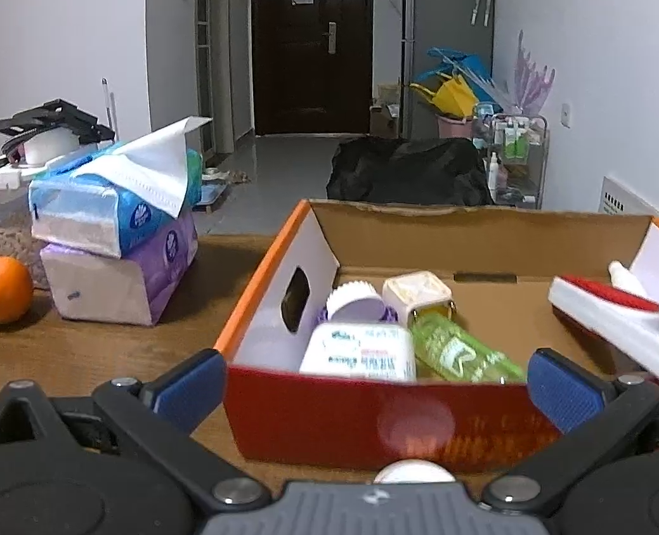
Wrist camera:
What is the distance between the camera and point (220, 208)?
A: 0.6 m
B: 5.8 m
C: 1.3 m
D: 2.8 m
D
Is point (113, 164) located more distant from the camera compared to point (264, 135)?
A: No
B: Yes
A
How far off is point (622, 110) from whoever took this picture?
A: 0.7 m
B: 1.1 m
C: 0.5 m
D: 0.3 m
B
When you look at this picture and think about how far things are from the camera, which would you say is nearer, point (472, 415) or point (222, 145)?
A: point (472, 415)
B: point (222, 145)
A
Depth reading at point (529, 44)?
A: 0.9 m
B: 1.9 m
B
